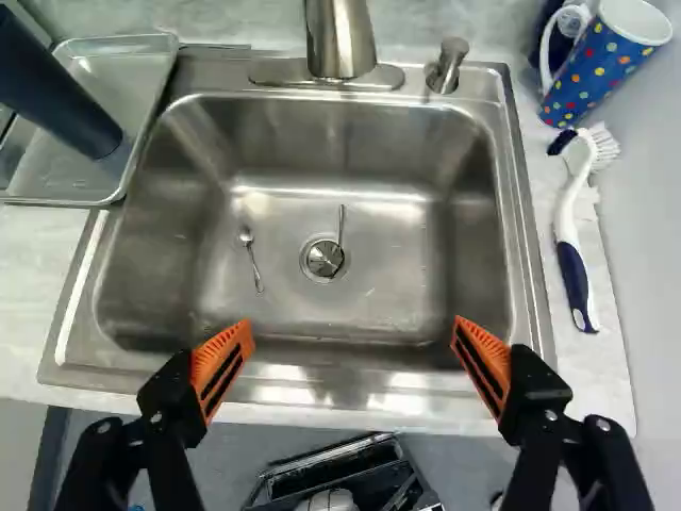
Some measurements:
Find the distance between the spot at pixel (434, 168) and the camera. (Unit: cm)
I'd say 50.9 cm.
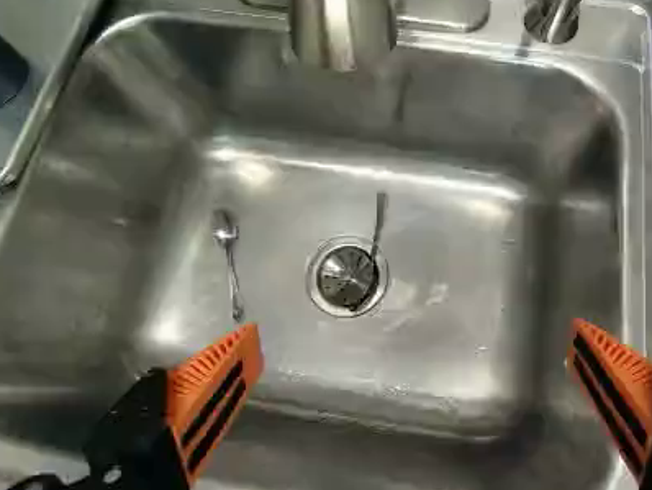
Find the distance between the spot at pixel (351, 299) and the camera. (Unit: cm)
I'd say 52.8 cm.
